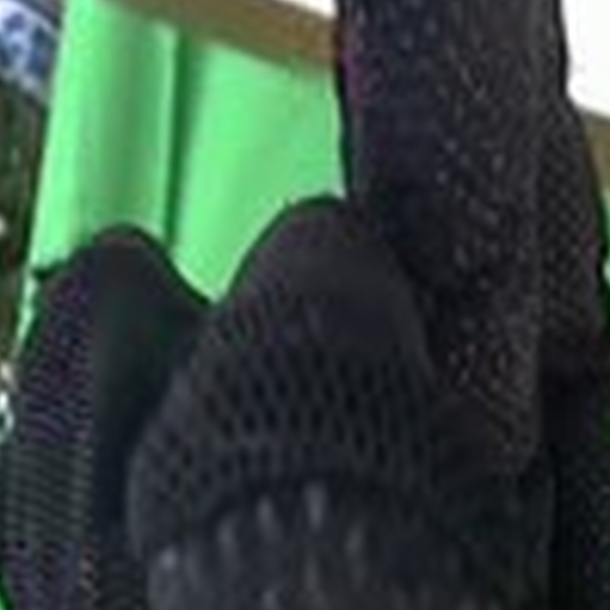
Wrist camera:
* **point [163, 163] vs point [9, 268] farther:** point [9, 268]
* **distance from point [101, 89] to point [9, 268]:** 1.80 metres
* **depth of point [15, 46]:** 2.88 metres
